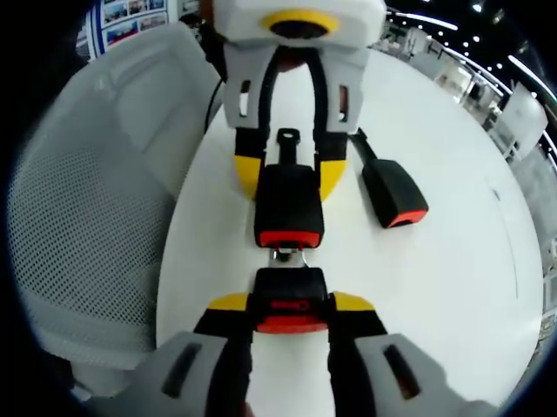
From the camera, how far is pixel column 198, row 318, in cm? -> 11.8 centimeters
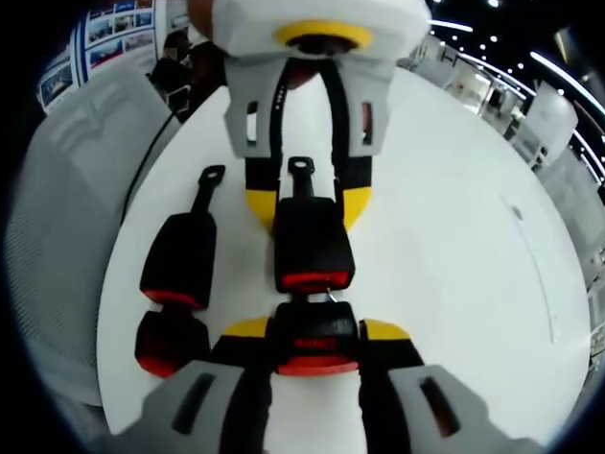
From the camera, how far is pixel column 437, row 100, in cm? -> 56.8 centimeters
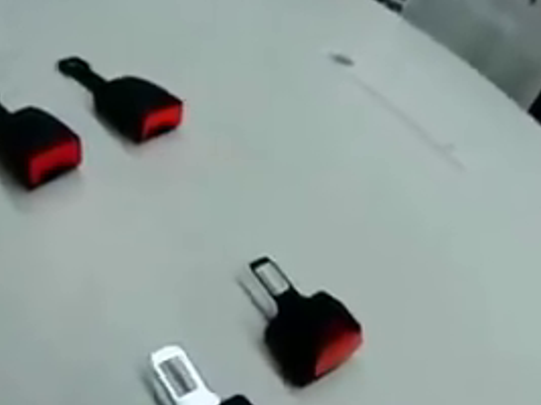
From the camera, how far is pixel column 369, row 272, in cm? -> 34.0 centimeters
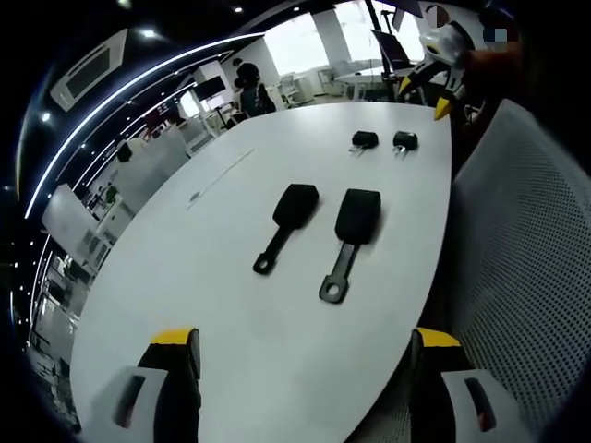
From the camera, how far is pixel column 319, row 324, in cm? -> 19.8 centimeters
